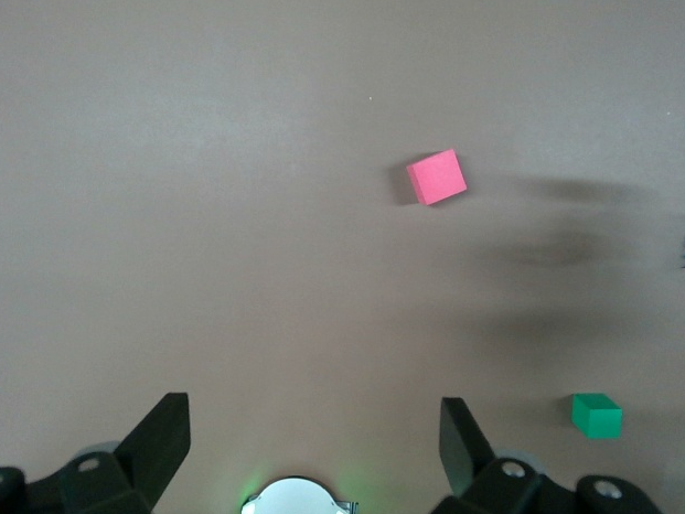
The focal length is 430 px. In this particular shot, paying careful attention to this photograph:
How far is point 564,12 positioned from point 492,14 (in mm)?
100

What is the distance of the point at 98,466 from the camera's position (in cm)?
10.5

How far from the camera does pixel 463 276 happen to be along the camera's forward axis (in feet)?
2.19

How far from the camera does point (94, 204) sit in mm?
657

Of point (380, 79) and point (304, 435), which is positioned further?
point (304, 435)

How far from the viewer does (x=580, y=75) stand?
611mm

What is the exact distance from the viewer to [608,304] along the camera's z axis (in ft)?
2.20

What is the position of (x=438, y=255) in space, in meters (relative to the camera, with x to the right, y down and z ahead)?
(0.148, -0.002, 0.662)

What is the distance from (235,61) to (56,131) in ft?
0.96

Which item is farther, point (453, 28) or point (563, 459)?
point (563, 459)

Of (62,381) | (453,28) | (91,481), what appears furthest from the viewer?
(62,381)

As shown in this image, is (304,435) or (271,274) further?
(304,435)

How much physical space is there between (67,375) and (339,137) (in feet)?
1.96

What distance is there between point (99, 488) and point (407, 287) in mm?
597

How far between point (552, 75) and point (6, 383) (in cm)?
99.6

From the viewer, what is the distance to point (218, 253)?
0.67 m

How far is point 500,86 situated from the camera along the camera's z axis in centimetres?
61.6

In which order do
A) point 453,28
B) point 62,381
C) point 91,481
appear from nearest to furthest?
1. point 91,481
2. point 453,28
3. point 62,381

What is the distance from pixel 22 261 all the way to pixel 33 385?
0.21 m

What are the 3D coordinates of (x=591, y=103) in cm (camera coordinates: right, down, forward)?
(36.2, -22.4, 61.7)

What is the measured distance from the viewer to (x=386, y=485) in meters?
0.74

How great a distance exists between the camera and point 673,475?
72.3cm

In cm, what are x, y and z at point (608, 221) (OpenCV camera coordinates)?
(40.6, -5.5, 64.8)
